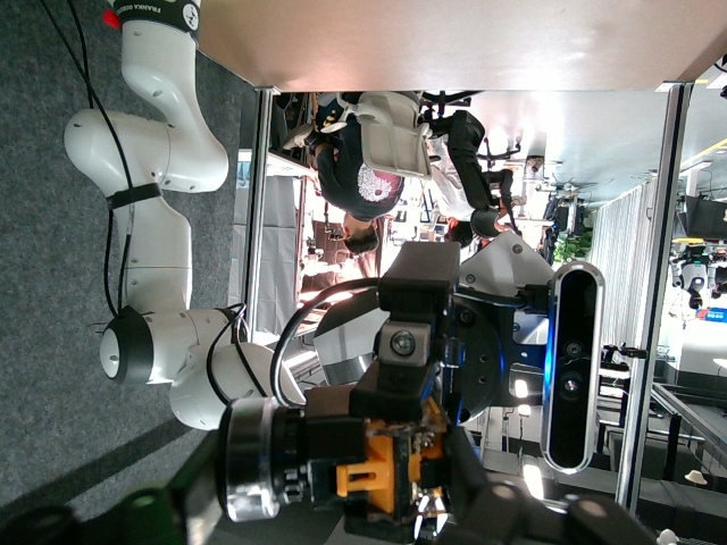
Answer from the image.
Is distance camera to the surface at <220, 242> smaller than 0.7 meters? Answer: No.
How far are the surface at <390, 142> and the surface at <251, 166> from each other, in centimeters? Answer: Roughly 104.5 centimeters in a straight line.
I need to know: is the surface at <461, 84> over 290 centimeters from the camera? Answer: No.
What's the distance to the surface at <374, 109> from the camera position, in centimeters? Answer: Roughly 227.6 centimeters from the viewpoint.
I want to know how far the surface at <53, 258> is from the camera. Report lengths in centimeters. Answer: It's about 85.6 centimeters away.
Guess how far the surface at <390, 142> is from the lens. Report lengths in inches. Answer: Approximately 91.4 inches.
